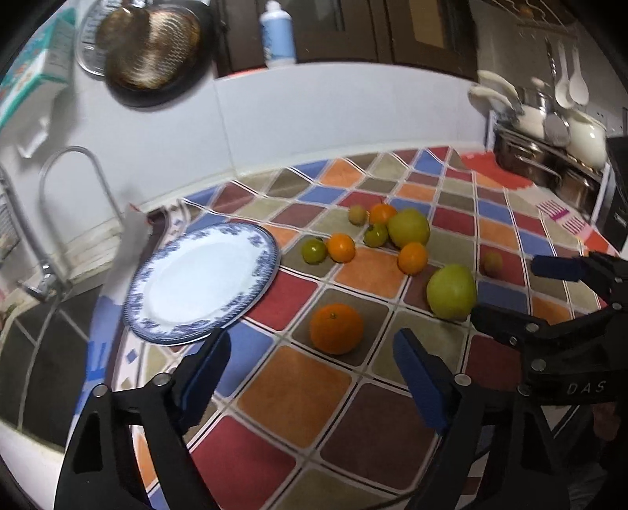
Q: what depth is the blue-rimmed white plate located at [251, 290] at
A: 240 mm.
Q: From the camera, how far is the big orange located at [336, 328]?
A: 174 mm.
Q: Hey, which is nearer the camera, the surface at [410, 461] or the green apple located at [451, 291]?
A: The surface at [410, 461].
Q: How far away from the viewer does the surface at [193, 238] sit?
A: 348 mm.
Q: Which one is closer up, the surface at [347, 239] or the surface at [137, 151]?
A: The surface at [347, 239].
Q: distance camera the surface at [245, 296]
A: 236 mm.
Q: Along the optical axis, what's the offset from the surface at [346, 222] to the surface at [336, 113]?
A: 78 mm.
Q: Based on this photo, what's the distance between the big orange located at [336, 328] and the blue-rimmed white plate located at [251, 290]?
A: 106 mm.
